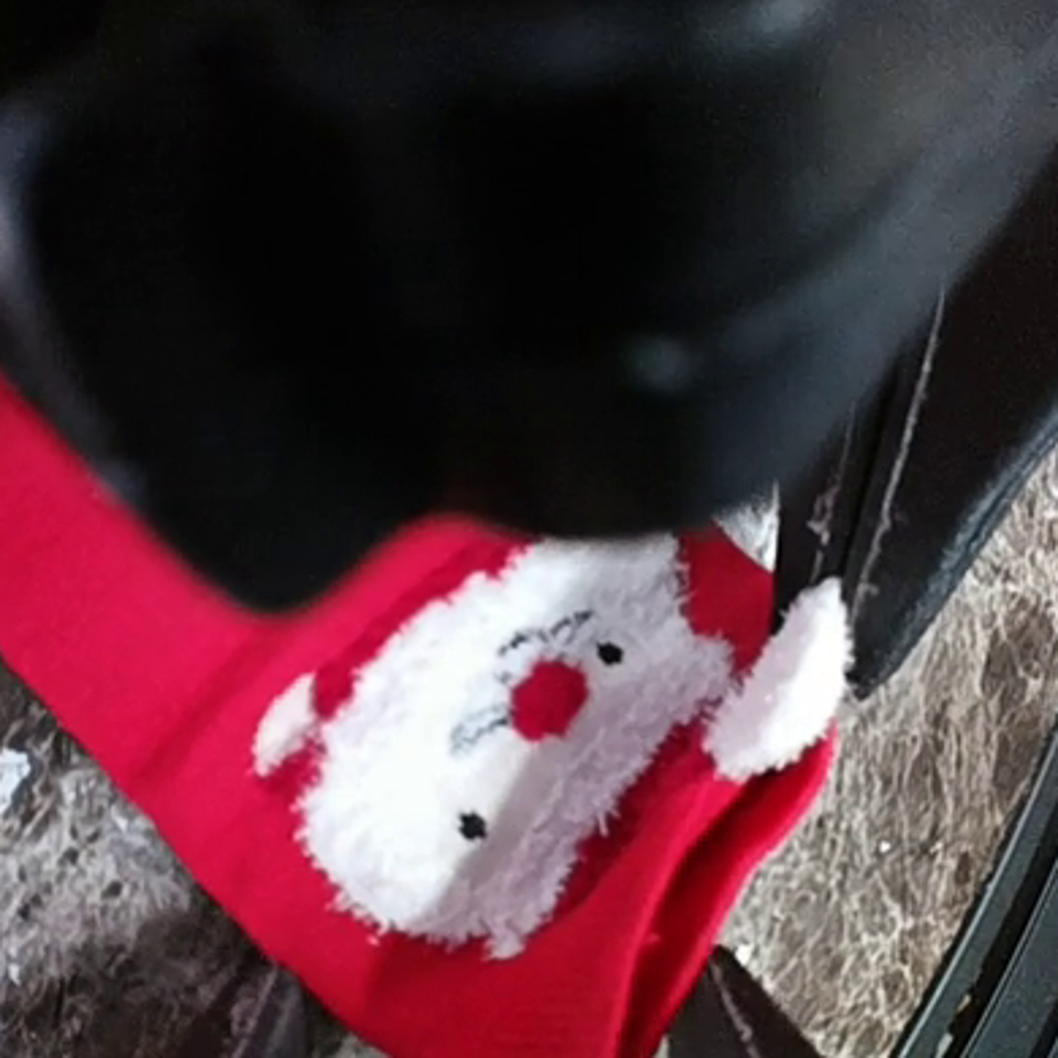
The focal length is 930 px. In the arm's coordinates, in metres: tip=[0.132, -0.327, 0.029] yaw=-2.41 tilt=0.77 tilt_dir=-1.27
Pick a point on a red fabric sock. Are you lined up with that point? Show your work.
Red fabric sock: at (481, 796)
Spot straight below the gripper: (488, 988)
Error right in the picture ≈ 0.004 m
Error up in the picture ≈ 0.021 m
Picture right, in the arm's axes = (cos(yaw), sin(yaw)) = (cos(-2.41), sin(-2.41)) = (-0.744, -0.668)
Picture up, in the arm's axes = (-sin(yaw), cos(yaw)) = (0.668, -0.744)
Move = error right × picture right + error up × picture up = 0.004 × (-0.744, -0.668) + 0.021 × (0.668, -0.744) = (0.011, -0.018) m
New position = tip + move = (0.132, -0.327) + (0.011, -0.018) = (0.143, -0.345) m
Distance to move = √(0.011² + (-0.018)²) = 0.021 m
Lined up (within 0.02 m)? 0.021 ≥ 0.02, so no
